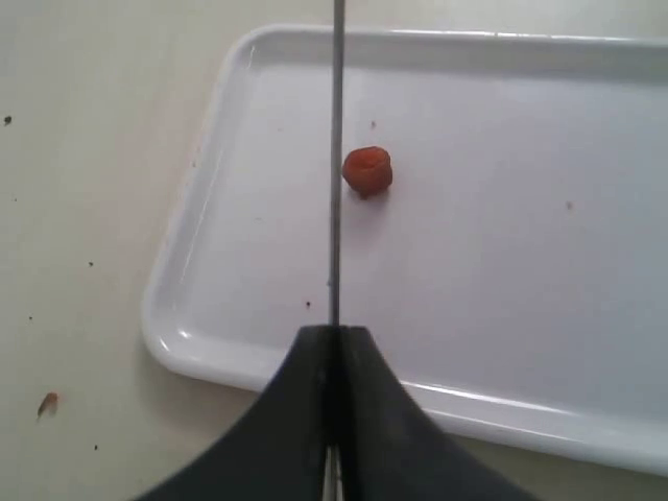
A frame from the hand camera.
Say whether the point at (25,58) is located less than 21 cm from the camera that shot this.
No.
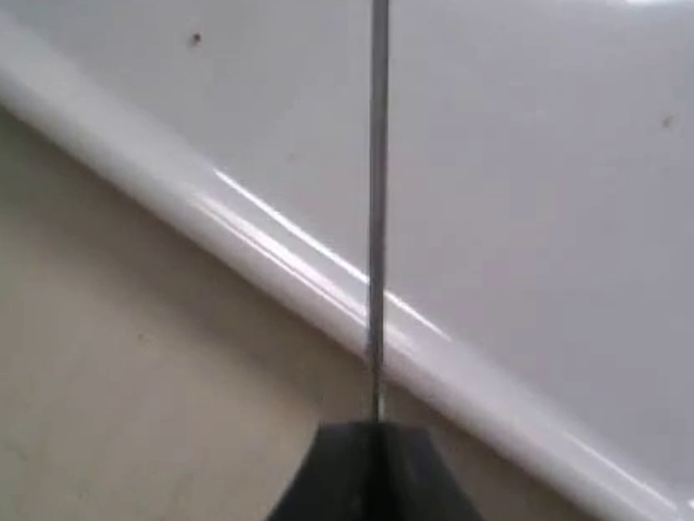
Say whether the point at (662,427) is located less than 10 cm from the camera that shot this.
No.
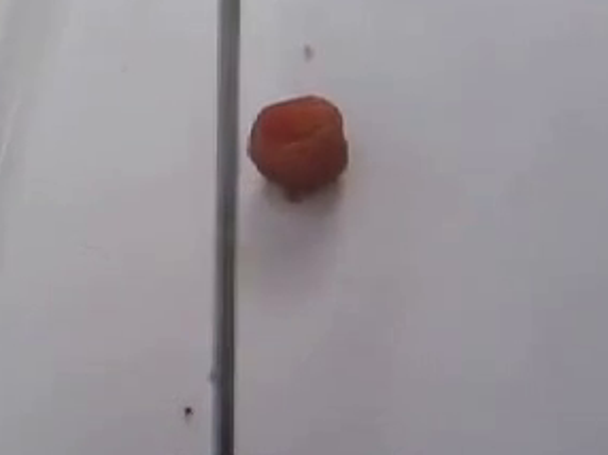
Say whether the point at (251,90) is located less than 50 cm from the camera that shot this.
Yes.
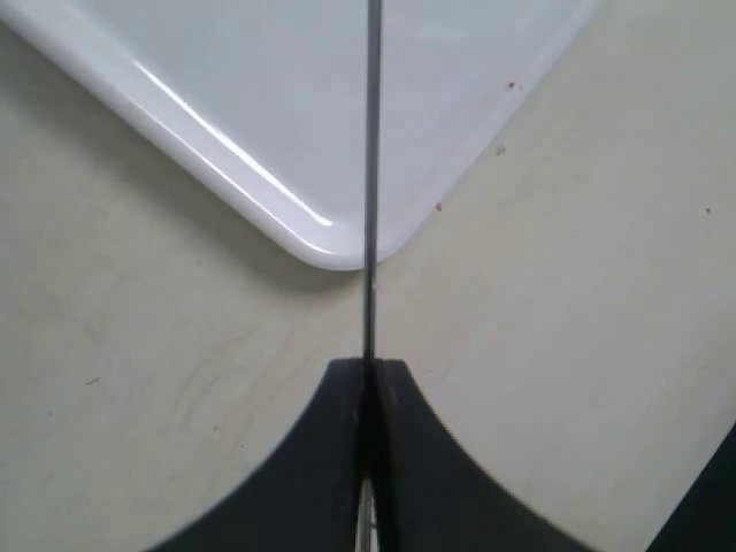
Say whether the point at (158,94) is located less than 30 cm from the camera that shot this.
Yes.
